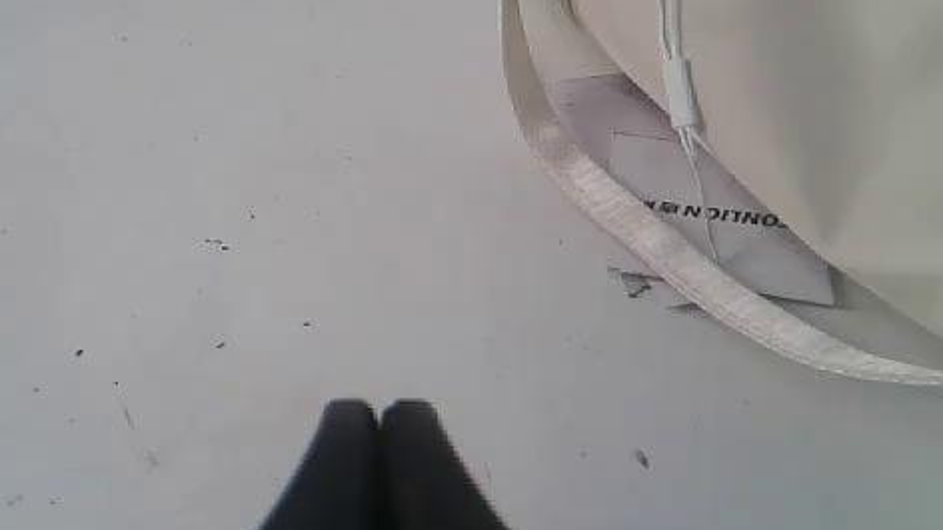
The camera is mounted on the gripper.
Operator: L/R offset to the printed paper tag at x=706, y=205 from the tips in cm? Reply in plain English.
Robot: Something like 10.6 centimeters to the right.
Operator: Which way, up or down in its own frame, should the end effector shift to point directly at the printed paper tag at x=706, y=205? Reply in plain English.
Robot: The gripper should go down.
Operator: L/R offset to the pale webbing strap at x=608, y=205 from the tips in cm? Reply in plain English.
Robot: Something like 7.4 centimeters to the right.
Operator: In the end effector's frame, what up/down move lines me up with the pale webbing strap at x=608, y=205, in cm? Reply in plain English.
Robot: Go 3.5 centimeters down.
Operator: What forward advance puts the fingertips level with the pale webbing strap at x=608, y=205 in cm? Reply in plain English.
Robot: Estimated 18.8 centimeters.
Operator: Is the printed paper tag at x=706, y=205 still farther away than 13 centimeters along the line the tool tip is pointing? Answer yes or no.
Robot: yes
